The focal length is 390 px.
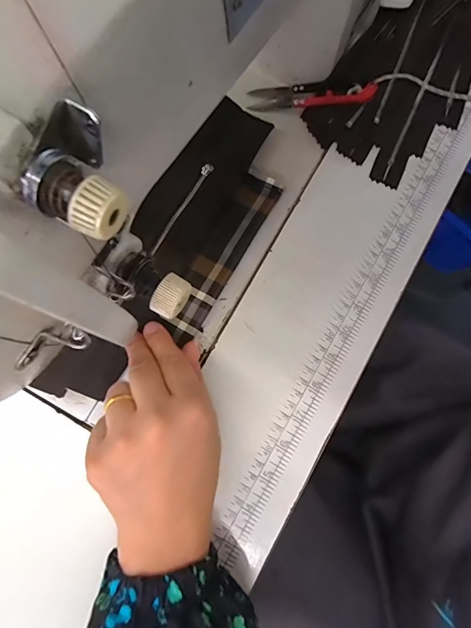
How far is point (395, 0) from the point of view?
0.927ft

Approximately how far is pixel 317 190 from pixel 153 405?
22.4 centimetres

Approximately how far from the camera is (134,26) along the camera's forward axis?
0.366 feet

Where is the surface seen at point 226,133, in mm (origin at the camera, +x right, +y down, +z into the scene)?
(-8, -154, 333)

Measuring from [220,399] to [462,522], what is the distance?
0.18m

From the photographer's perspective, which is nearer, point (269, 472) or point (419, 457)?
point (269, 472)

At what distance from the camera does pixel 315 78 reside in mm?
334

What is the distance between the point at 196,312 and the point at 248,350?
51 mm

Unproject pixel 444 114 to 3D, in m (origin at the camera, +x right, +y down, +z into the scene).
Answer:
(0.182, -0.174, 0.339)

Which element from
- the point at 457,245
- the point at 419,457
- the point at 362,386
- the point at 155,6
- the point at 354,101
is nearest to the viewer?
the point at 155,6

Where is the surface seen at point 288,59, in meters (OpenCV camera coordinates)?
(0.044, -0.210, 0.321)

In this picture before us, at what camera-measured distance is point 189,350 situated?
286 mm

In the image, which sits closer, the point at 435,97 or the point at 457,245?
the point at 435,97

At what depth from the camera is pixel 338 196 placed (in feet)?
1.09

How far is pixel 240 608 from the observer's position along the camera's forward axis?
23.3cm

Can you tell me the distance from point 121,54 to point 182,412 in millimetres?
174

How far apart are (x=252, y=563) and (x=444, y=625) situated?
12.2 centimetres

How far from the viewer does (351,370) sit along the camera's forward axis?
12.03 inches

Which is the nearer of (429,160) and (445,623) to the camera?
(445,623)

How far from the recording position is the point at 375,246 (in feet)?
1.06

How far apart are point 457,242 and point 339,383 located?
634mm

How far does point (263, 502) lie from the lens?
11.30 inches

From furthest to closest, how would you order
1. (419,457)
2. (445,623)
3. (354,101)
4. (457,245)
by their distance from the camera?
1. (457,245)
2. (419,457)
3. (354,101)
4. (445,623)
